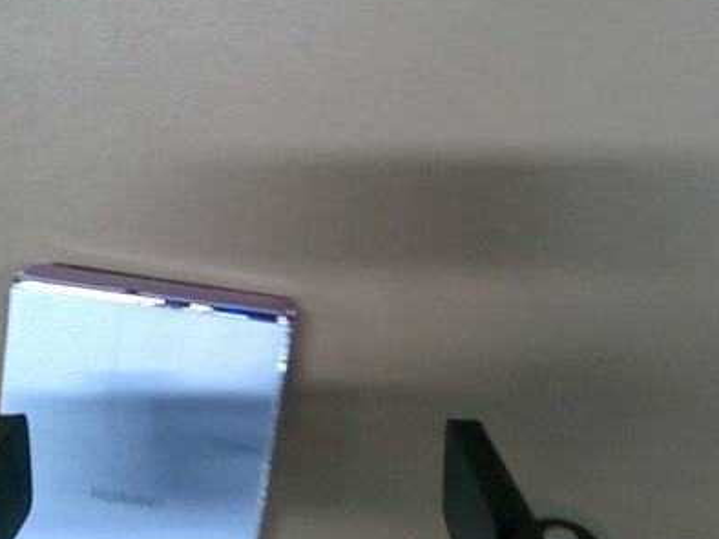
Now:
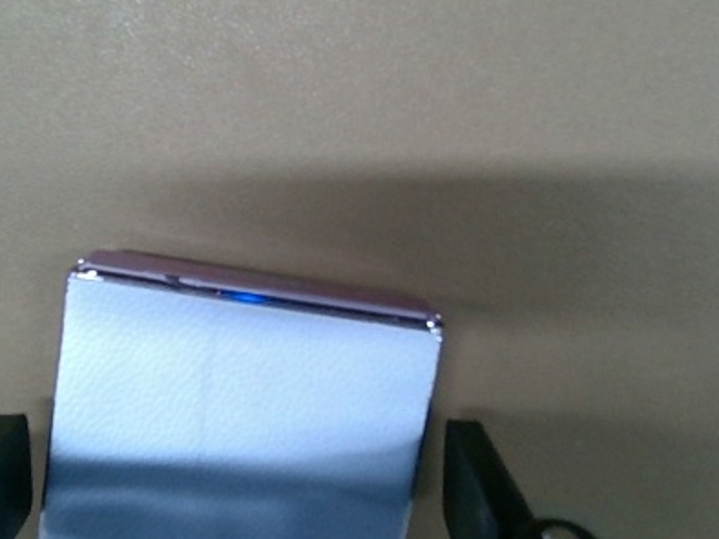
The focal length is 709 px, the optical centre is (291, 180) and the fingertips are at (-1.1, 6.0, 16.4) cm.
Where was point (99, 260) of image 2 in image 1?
[36, 272]
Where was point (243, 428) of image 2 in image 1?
[143, 397]
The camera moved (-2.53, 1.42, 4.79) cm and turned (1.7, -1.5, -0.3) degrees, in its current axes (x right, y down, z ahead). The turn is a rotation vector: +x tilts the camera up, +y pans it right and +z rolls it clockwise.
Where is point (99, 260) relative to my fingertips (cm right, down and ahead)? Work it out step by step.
In image 1: (36, 272)
Lens distortion: small
Without the rotation = (36, 272) rotated by (-1.7, 1.5, 0.3) degrees = (55, 291)
Disparity in x = 55 - 99 = -44 px
Pixels from centre = 55 - 291 = -236 px
Depth = (focal length × move right - pixels from centre × move ahead) / disparity = (709 × (-2.53) - (-236) × 4.79) / (-44) = (-1793.77 - (-1130.44)) / (-44) = -663.33 / (-44) = 15.1 cm
Right of the camera = (x - centre x) × depth / focal length = (99 - 291) × 15.1 / 709 = -4.1 cm
Down from the camera = (y - centre y) × depth / focal length = (260 - 180) × 15.1 / 709 = 1.7 cm
Offset = (right, down, depth) - fingertips = (-4.1, 1.7, 15.1) - (-1.1, 6.0, 16.4) = (-3.0, -4.3, -1.3) cm
If I closed now, would that point be between the fingertips? no
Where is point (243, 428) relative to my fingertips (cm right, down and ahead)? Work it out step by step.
In image 1: (143, 397)
Lens distortion: small
Without the rotation = (143, 397) rotated by (-1.7, 1.5, 0.3) degrees = (160, 418)
Disparity in x = 160 - 243 = -83 px
Pixels from centre = 160 - 291 = -131 px
Depth = (focal length × move right - pixels from centre × move ahead) / disparity = (709 × (-2.53) - (-131) × 4.79) / (-83) = (-1793.77 - (-627.49)) / (-83) = -1166.28 / (-83) = 14.1 cm
Right of the camera = (x - centre x) × depth / focal length = (243 - 291) × 14.1 / 709 = -1.0 cm
Down from the camera = (y - centre y) × depth / focal length = (428 - 180) × 14.1 / 709 = 4.9 cm
Offset = (right, down, depth) - fingertips = (-1.0, 4.9, 14.1) - (-1.1, 6.0, 16.4) = (0.1, -1.1, -2.3) cm
If I closed now, would that point be between the fingertips? maybe
